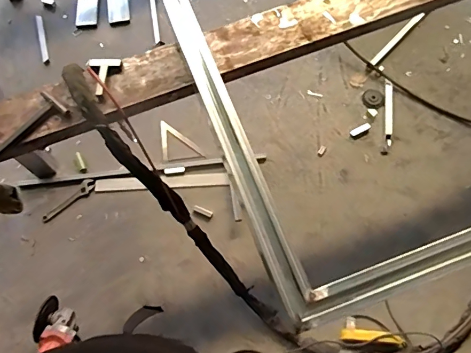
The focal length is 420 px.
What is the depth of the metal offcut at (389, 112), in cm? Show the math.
Endpoints: (389, 81), (389, 146)
Real span ≈ 27.3 cm
Span in the image = 146 − 81 = 65 px
Distance = focal length × real span ÷ span in the image = 420 × 27.3 ÷ 65 = 176.4 cm
